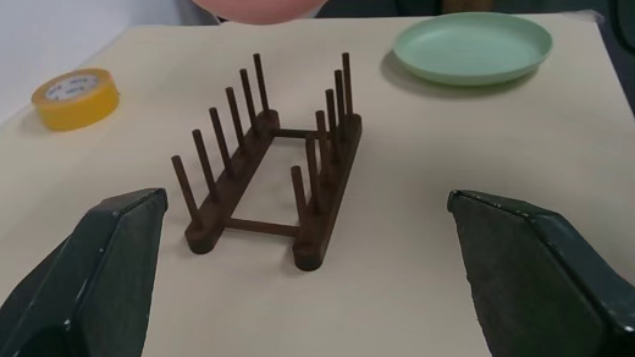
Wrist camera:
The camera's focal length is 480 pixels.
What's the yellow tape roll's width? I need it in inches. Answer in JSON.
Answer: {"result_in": 3.9}
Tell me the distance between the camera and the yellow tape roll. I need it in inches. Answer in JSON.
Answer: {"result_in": 23.9}
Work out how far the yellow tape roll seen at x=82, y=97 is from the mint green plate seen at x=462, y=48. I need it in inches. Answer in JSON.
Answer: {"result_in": 19.3}
